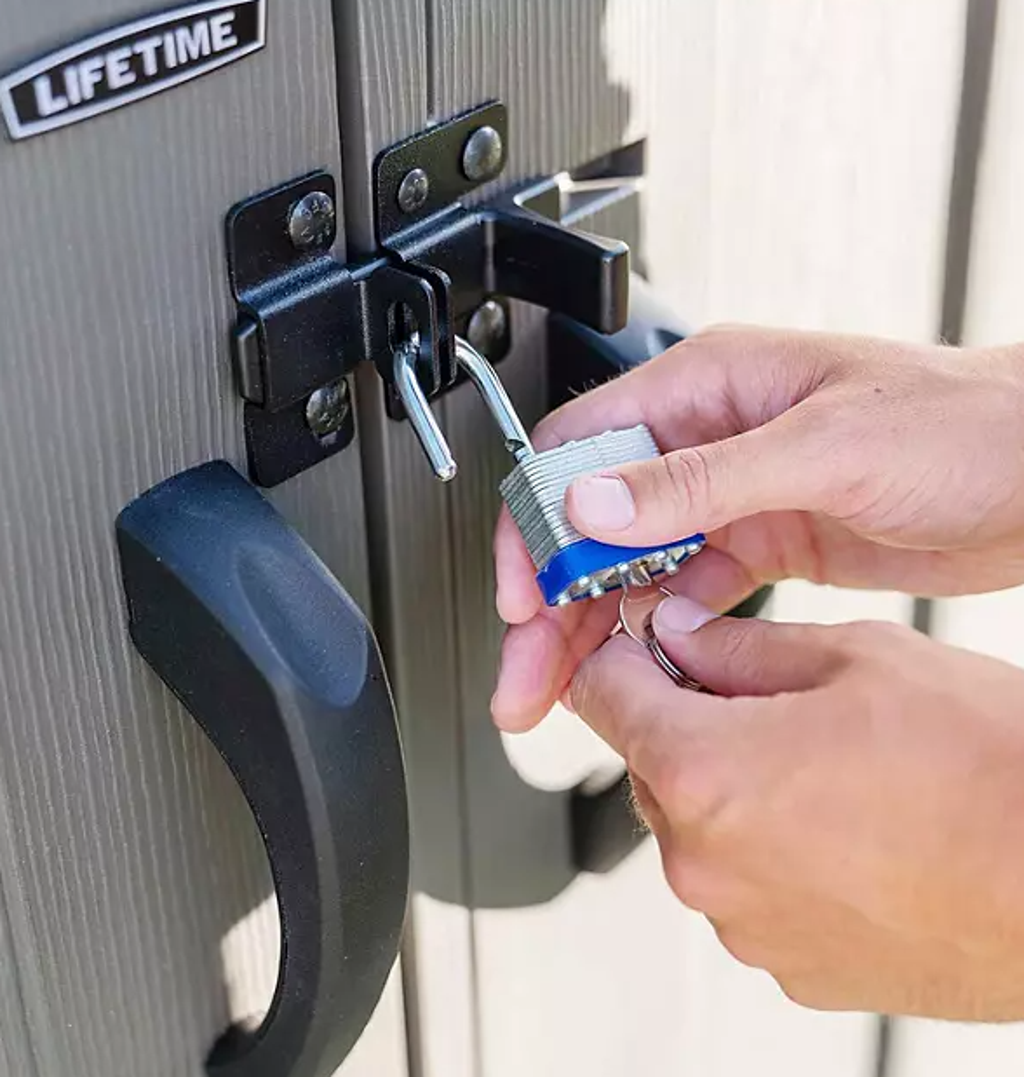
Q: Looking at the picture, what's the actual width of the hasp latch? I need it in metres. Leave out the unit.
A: 0.10
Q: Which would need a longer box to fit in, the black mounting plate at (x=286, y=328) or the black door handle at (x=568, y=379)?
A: black door handle
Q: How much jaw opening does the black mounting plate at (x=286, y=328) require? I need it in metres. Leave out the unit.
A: 0.03
